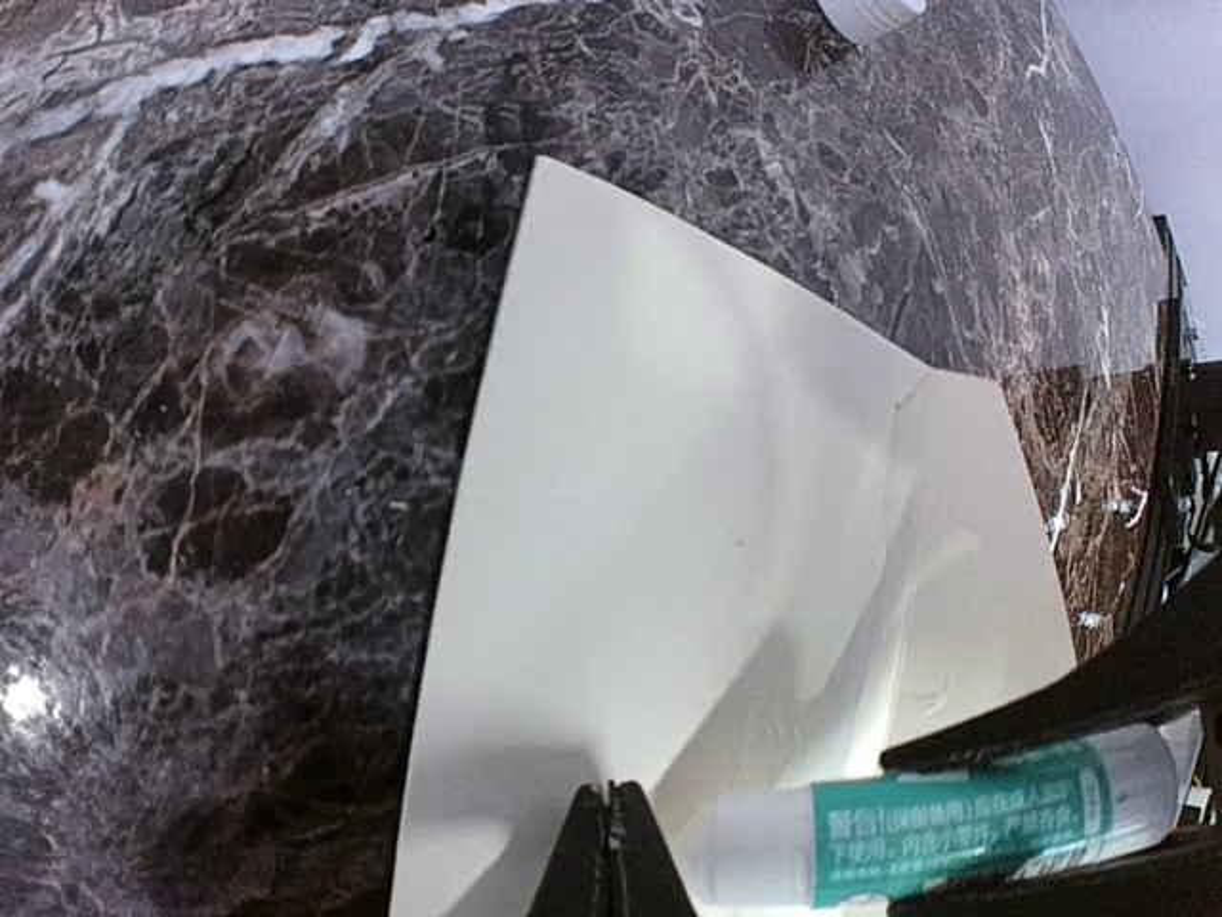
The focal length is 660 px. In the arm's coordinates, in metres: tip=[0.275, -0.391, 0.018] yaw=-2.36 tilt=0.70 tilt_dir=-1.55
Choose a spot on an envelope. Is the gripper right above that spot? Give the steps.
Envelope: at (749, 558)
Where the gripper would land: (595, 798)
Gap right in the image ≈ 0.031 m
Gap up in the image ≈ 0.038 m
Image right, in the arm's axes = (cos(yaw), sin(yaw)) = (cos(-2.36), sin(-2.36)) = (-0.710, -0.704)
Image up, in the arm's axes = (-sin(yaw), cos(yaw)) = (0.704, -0.710)
Move = gap right × image right + gap up × image up = 0.031 × (-0.710, -0.704) + 0.038 × (0.704, -0.710) = (0.005, -0.049) m
Target = tip + move = (0.275, -0.391) + (0.005, -0.049) = (0.280, -0.440) m
Length of the move = √(0.005² + (-0.049)²) = 0.049 m
Lined up (within 0.02 m)? 0.049 ≥ 0.02, so no
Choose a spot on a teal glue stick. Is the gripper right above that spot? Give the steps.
Teal glue stick: at (1058, 807)
Where the gripper would land: (595, 798)
Gap right in the image ≈ 0.052 m
Gap up in the image ≈ -0.002 m
Image right, in the arm's axes = (cos(yaw), sin(yaw)) = (cos(-2.36), sin(-2.36)) = (-0.710, -0.704)
Image up, in the arm's axes = (-sin(yaw), cos(yaw)) = (0.704, -0.710)
Move = gap right × image right + gap up × image up = 0.052 × (-0.710, -0.704) + (-0.002) × (0.704, -0.710) = (-0.038, -0.035) m
Target = tip + move = (0.275, -0.391) + (-0.038, -0.035) = (0.237, -0.426) m
Length of the move = √((-0.038)² + (-0.035)²) = 0.052 m
Lined up (within 0.02 m)? 0.052 ≥ 0.02, so no
